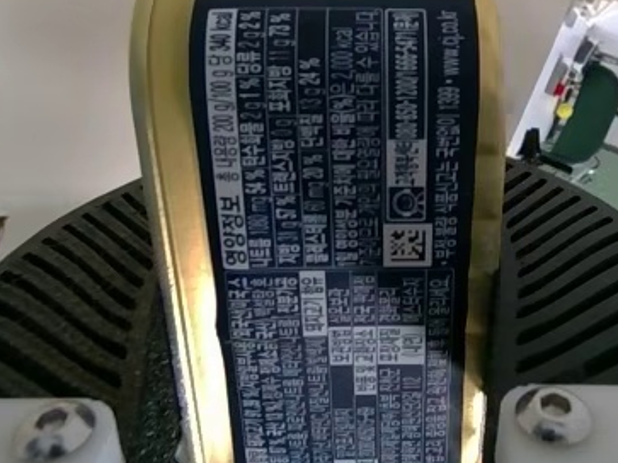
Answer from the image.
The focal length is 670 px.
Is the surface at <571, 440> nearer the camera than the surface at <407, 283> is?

yep

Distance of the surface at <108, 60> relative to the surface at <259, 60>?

That's roughly 422 mm.

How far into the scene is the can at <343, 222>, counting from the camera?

Maybe 95 mm.

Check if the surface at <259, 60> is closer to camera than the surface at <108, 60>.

yep

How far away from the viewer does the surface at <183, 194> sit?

I'd say 95 mm.

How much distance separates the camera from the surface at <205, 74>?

88 mm from the camera.

